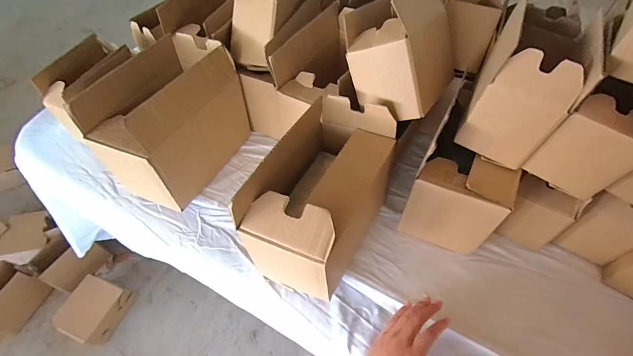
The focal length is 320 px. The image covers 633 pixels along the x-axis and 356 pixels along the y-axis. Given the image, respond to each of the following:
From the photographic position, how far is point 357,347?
1.593ft

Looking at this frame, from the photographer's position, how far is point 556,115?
37.3 centimetres

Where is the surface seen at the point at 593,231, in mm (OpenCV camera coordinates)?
(437, 84, 501)

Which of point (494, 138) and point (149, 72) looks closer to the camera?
point (494, 138)

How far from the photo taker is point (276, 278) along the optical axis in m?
0.54

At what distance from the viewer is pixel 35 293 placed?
1.08 metres

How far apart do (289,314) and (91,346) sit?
0.94 meters

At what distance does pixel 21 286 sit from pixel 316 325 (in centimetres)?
112.5

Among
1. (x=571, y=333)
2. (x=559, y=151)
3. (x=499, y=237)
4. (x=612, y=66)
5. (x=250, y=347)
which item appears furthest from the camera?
(x=250, y=347)

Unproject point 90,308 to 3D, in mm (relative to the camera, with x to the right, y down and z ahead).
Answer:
(-761, 438, 1068)

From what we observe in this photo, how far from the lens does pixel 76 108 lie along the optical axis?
19.00 inches

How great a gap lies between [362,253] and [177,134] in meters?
0.37

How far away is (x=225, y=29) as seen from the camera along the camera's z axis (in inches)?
23.32

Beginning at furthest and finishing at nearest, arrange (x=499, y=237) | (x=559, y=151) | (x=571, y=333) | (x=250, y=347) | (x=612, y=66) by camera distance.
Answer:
(x=250, y=347), (x=499, y=237), (x=571, y=333), (x=559, y=151), (x=612, y=66)

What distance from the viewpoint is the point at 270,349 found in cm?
103.0

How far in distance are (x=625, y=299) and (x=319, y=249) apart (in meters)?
0.51

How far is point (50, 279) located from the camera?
1050mm

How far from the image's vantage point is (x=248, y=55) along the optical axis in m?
0.60

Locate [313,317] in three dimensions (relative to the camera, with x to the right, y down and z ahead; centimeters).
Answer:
(-0.4, 22.4, 51.0)

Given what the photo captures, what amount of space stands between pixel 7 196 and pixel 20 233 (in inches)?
7.87

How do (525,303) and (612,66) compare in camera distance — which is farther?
(525,303)

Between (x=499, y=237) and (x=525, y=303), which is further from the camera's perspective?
(x=499, y=237)

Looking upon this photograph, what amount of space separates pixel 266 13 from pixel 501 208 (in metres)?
0.49
